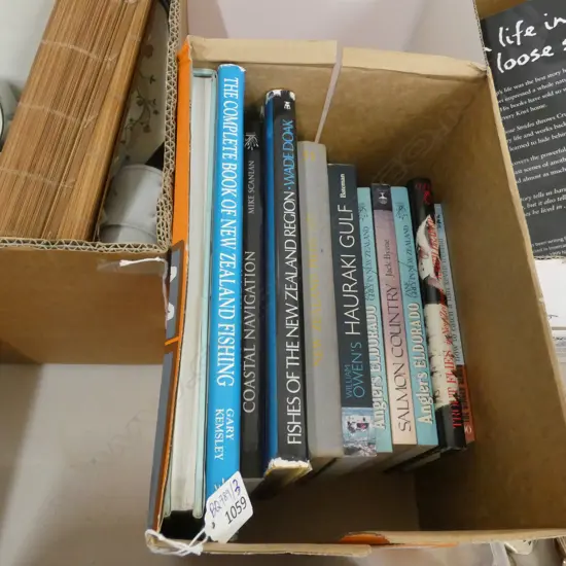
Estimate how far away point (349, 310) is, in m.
0.552
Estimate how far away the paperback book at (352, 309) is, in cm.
56.3
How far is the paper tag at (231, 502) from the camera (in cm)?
33.5
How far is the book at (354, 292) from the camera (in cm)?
56.3
